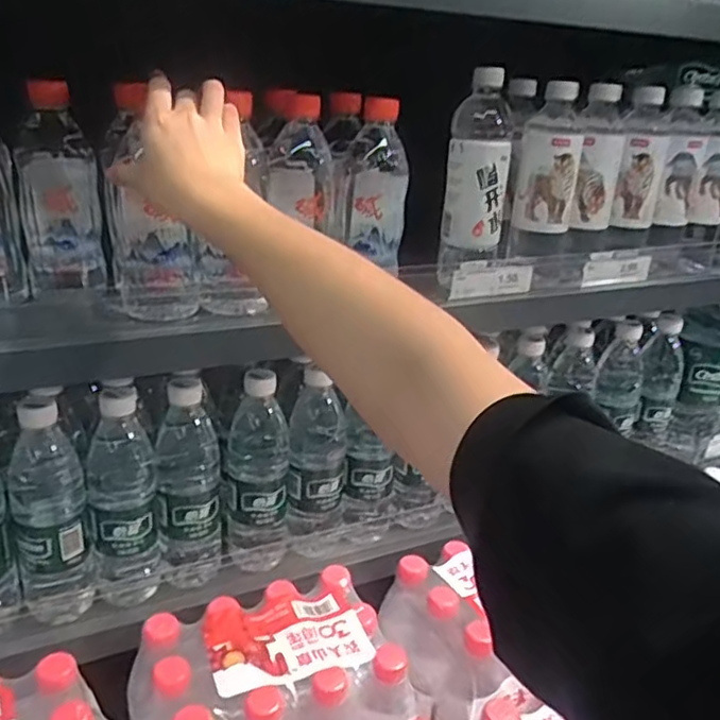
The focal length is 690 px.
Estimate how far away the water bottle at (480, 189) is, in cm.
71.9
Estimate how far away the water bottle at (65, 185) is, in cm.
64.7
